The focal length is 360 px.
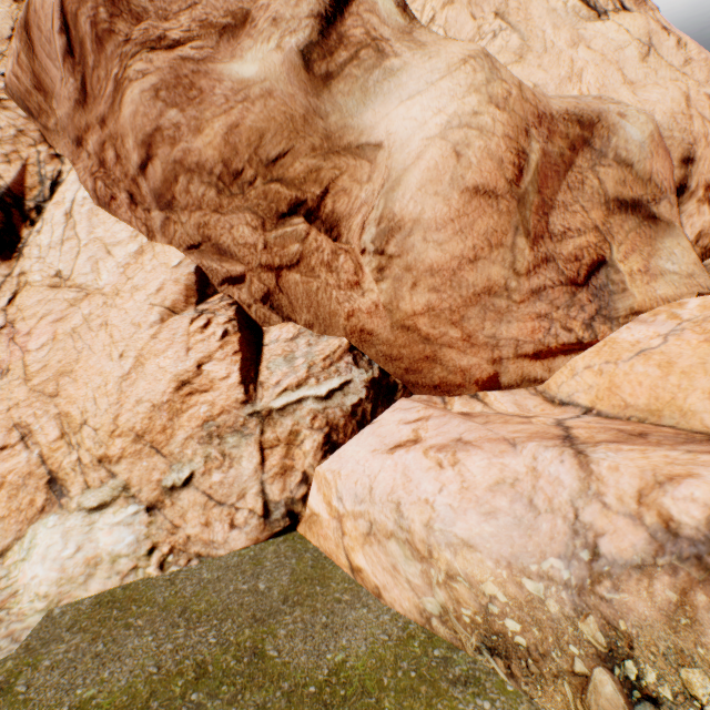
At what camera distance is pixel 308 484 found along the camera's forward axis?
23.1 ft

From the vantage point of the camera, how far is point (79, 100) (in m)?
9.04

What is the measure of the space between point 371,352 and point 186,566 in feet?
18.2

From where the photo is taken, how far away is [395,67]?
303 inches

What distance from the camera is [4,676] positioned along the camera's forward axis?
4477mm

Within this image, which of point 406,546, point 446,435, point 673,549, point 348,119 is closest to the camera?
point 673,549

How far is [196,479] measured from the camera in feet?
22.2

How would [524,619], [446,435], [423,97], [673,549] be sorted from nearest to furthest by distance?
[673,549], [524,619], [446,435], [423,97]

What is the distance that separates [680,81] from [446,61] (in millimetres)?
9001

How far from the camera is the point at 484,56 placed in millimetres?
7066

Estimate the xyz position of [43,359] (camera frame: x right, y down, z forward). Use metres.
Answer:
(-7.06, 0.11, 8.05)

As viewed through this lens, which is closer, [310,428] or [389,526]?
[389,526]

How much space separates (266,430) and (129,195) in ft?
23.5

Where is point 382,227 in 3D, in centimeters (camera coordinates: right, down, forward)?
(57, -265, 740)

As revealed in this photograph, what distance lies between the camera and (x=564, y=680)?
3633 millimetres

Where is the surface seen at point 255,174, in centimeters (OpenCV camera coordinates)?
(-219, -399, 785)

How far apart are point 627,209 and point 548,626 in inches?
338

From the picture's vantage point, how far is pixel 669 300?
7.61m

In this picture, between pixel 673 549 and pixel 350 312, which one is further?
pixel 350 312

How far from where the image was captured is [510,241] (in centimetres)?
698

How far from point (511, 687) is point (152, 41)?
44.9ft

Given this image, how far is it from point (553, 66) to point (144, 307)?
43.4 ft

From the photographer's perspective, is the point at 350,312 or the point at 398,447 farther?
the point at 350,312
